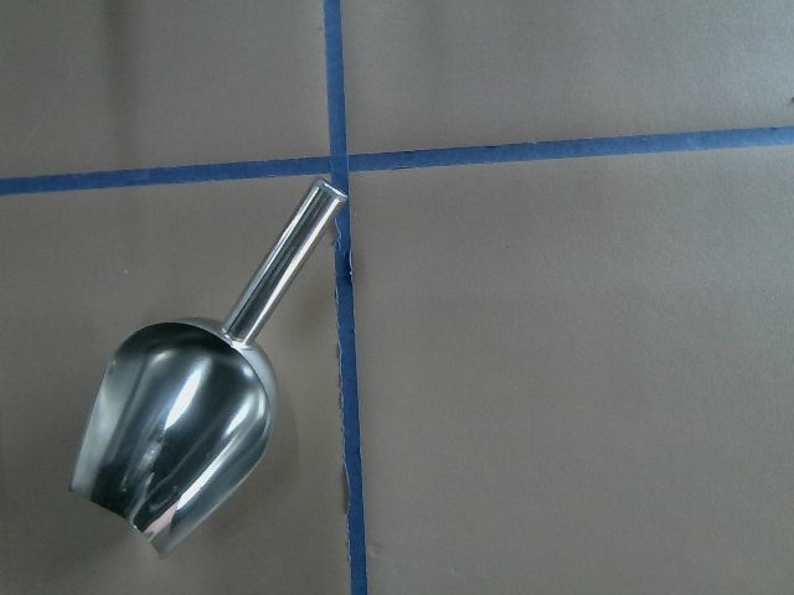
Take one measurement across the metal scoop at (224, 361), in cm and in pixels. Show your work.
Actual span ~ 7.5 cm
Edges: (137, 332), (273, 377)
Apparent span = sqrt((273 - 137)**2 + (377 - 332)**2) = 143 px
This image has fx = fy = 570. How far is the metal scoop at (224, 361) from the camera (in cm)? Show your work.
Distance = focal length * actual span / apparent span = 570 * 7.5 / 143 = 29.9 cm
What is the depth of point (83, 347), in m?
0.35
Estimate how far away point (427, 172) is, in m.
0.34
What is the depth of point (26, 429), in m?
0.36
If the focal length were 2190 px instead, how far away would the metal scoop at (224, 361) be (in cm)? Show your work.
Distance = focal length * actual span / apparent span = 2190 * 7.5 / 143 = 114.9 cm
